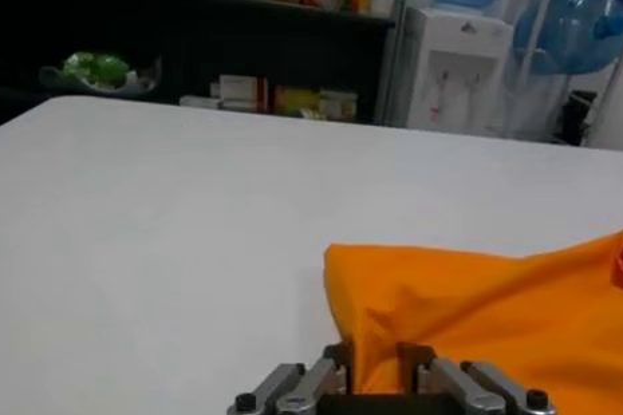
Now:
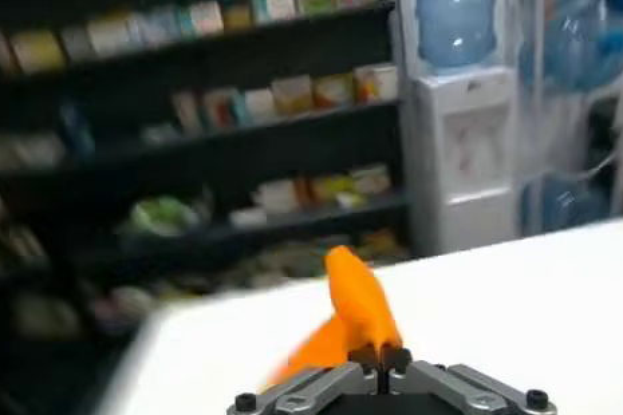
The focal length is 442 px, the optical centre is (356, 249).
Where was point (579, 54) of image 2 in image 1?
[577, 32]
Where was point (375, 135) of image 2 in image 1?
[355, 59]
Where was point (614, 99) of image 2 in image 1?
[590, 98]
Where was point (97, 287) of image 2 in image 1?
hidden
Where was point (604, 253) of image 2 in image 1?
[571, 165]
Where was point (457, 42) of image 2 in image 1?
out of view
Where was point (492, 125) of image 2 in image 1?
[476, 76]
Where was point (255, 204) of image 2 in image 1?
[211, 95]
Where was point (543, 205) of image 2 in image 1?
hidden
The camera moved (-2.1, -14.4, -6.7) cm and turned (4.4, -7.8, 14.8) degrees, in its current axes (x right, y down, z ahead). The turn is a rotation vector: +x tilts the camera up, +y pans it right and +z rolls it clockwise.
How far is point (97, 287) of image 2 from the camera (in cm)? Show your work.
Match in image 1: hidden, so can't triangulate
Depth ~ 194.3 cm
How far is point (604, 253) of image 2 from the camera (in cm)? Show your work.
Match in image 1: (571, 165)
Lens distortion: small
Without the rotation = (571, 165) rotated by (-4.4, 7.8, -14.8) degrees = (619, 131)
Parallax in y = 131 - 253 = -122 px
Pixels from centre = 131 - 249 = -118 px
Depth = (focal length * move down - pixels from centre * move ahead) / parallax = (442 * (-14.4) - (-118) * (-6.7)) / (-122) = (-6364.8 - 790.6) / (-122) = -7155.4 / (-122) = 58.7 cm
